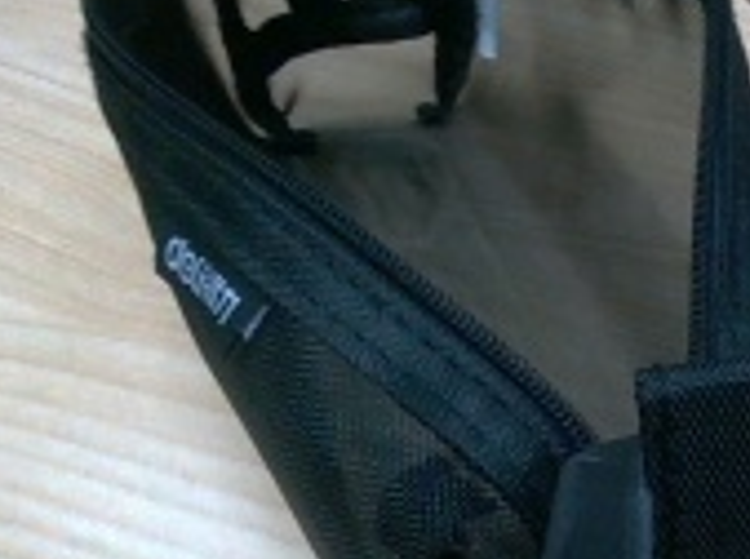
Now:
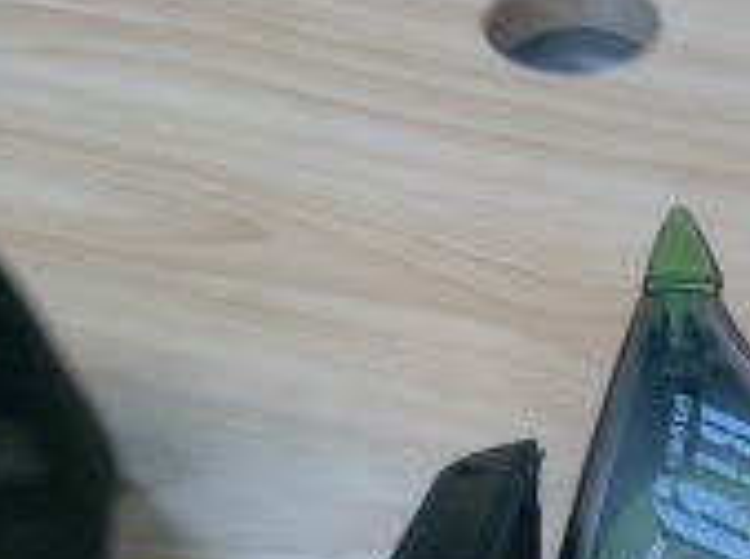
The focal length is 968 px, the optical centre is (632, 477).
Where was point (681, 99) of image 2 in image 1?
out of view
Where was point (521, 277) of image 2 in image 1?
out of view
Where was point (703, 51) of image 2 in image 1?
out of view
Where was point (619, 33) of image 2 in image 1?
out of view
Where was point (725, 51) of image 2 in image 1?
out of view
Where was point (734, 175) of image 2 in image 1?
out of view
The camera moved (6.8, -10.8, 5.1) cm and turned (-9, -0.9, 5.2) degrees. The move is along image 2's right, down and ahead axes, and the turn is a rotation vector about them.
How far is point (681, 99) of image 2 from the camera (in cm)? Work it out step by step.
Match in image 1: out of view, so can't triangulate
Estimated depth ≈ 25.2 cm
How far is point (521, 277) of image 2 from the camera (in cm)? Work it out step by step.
Match in image 1: out of view, so can't triangulate
Estimated depth ≈ 21.6 cm
